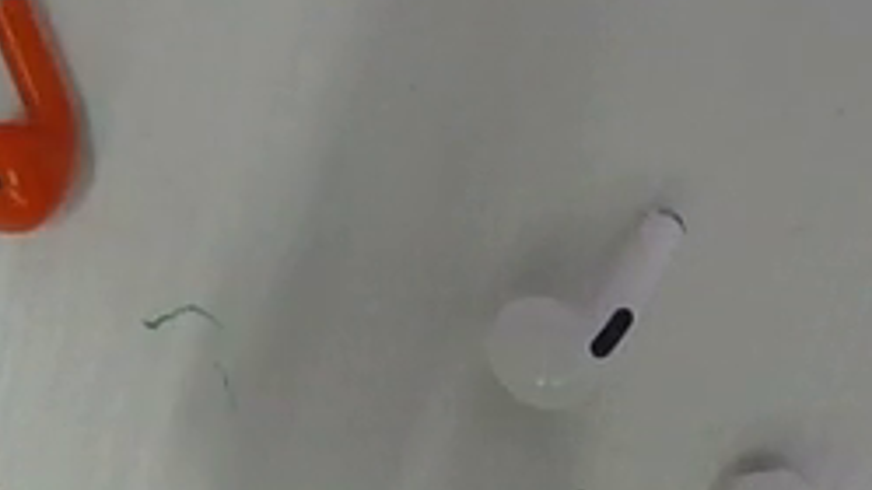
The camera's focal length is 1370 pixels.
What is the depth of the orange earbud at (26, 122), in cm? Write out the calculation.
True size: about 3.1 cm
Edge pixels: (6, 234), (47, 14)
Apparent size = sqrt((47 - 6)^2 + (234 - 14)^2) = 224 px
Distance from the camera = focal length * true size / apparent size = 1370 * 3.1 / 224 = 19.0 cm
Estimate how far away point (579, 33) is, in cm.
18.9
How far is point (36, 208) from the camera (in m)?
0.184
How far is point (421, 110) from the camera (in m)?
0.191
